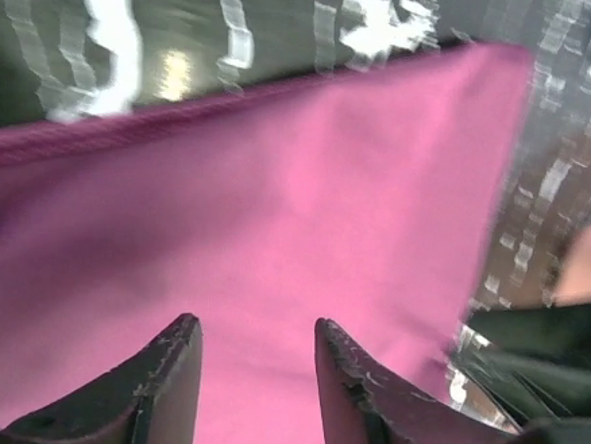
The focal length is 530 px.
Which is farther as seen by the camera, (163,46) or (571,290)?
(571,290)

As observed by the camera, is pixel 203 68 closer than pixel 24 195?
No

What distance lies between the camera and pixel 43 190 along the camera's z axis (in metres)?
0.132

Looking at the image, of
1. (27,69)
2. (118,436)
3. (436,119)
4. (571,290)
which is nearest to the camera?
(118,436)

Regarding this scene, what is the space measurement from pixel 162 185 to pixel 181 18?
46 millimetres

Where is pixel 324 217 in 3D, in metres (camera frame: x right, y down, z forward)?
(0.011, -0.001, 0.214)

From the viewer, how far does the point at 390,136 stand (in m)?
0.223

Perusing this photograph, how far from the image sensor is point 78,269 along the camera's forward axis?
14.7cm

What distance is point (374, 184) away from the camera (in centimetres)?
22.8

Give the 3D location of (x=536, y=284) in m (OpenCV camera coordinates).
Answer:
(0.203, 0.053, 0.451)

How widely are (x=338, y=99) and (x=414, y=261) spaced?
0.392 ft

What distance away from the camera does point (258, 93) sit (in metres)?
0.167

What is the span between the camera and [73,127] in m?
0.131

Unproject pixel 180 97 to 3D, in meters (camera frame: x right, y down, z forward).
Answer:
(-0.033, -0.035, 0.149)

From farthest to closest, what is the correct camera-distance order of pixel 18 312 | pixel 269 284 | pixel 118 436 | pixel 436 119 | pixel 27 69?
pixel 436 119, pixel 269 284, pixel 18 312, pixel 27 69, pixel 118 436

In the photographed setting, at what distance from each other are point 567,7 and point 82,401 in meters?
0.300

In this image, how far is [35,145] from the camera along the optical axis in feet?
0.413

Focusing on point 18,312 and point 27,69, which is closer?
point 27,69

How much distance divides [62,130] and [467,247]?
251mm

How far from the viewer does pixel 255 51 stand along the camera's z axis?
16.1cm

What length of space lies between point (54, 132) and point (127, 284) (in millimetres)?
52

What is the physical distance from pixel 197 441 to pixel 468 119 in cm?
19.6

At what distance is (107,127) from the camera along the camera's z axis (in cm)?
13.8
